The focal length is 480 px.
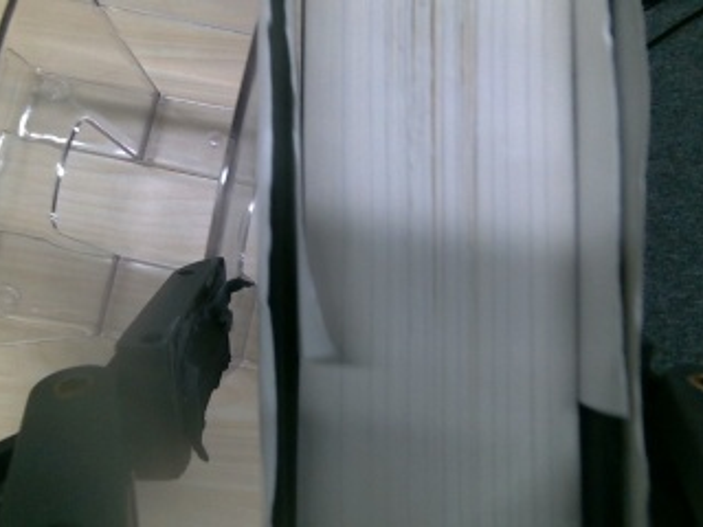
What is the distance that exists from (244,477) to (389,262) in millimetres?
231

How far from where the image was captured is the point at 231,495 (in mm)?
257

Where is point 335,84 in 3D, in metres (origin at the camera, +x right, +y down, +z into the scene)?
(-0.003, -0.026, 0.070)

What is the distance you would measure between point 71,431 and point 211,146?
0.775 ft

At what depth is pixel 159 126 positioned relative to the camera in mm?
270

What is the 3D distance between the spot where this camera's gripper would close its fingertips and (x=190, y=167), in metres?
0.193

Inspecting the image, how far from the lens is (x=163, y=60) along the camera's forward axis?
0.273 meters

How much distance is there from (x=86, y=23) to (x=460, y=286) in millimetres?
302

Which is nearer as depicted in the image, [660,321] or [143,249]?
[143,249]

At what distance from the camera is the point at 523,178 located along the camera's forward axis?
0.070m

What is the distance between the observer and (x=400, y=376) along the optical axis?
0.223ft

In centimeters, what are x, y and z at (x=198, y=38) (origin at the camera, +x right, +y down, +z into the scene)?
(-9.1, -13.4, 27.6)

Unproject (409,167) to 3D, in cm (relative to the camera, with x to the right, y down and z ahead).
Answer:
(0.8, -1.4, 7.0)

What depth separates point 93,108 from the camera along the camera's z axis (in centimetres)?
26.7

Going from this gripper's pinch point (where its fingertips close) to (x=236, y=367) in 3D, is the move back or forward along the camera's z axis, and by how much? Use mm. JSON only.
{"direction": "forward", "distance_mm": 149}

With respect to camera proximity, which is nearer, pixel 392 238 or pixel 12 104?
pixel 392 238

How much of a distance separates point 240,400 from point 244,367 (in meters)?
0.018

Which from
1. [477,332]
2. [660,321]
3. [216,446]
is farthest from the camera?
[660,321]

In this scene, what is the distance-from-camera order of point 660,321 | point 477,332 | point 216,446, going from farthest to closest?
point 660,321 > point 216,446 > point 477,332

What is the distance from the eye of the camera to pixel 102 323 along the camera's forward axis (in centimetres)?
25.8

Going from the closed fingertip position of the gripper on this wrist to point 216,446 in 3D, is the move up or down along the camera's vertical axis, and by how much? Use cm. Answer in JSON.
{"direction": "down", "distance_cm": 9.5}

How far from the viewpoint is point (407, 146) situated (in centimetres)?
7.0

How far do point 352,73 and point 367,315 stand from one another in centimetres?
3.5

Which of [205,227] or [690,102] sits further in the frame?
[690,102]

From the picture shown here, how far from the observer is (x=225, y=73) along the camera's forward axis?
0.276 m

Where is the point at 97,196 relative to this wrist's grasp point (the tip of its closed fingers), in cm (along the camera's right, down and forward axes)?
(-14.6, -4.5, 15.1)

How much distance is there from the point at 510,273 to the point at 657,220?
1118 millimetres
